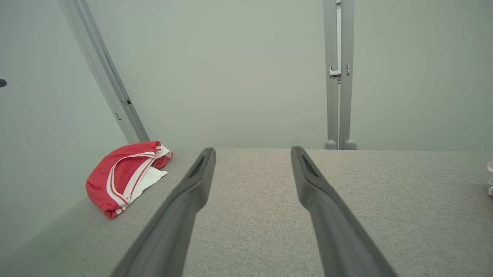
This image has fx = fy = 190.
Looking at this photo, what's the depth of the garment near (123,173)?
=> 44.4 cm
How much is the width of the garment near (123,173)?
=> 19.8 cm
